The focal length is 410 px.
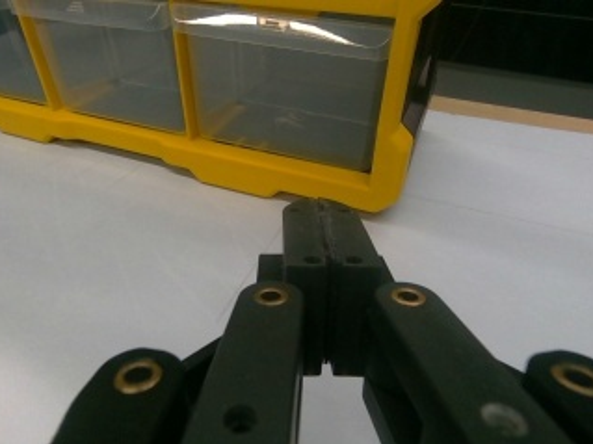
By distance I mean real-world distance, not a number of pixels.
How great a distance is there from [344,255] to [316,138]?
0.506 feet

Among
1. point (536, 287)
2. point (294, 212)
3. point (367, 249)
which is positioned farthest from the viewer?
point (536, 287)

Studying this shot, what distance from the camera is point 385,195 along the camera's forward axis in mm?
221

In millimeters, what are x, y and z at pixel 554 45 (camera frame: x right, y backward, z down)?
(842, -1337, -577)

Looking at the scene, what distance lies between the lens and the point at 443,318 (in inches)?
2.70

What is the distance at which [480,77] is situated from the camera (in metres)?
1.477

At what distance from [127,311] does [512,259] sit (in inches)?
7.76

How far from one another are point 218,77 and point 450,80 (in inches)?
59.02

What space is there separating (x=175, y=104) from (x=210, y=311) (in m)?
0.139

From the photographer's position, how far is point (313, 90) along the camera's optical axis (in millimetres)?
215

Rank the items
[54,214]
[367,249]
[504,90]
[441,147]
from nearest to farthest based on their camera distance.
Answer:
[367,249] → [54,214] → [441,147] → [504,90]

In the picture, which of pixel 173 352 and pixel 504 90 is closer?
pixel 173 352

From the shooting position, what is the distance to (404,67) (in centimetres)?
18.3

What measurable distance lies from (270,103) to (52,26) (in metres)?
0.156

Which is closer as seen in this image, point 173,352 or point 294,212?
point 294,212

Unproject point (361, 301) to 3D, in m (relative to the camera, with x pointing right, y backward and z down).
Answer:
(0.013, -0.084, 0.016)

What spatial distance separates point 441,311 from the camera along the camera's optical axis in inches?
2.79

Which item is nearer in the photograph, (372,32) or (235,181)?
(372,32)

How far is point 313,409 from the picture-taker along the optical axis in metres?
0.150

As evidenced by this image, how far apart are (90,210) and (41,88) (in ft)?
0.401

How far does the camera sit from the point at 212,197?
10.08 inches

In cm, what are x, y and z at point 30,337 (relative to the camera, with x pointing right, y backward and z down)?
(-11.5, -17.0, 5.0)

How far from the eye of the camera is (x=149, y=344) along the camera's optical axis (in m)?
0.170
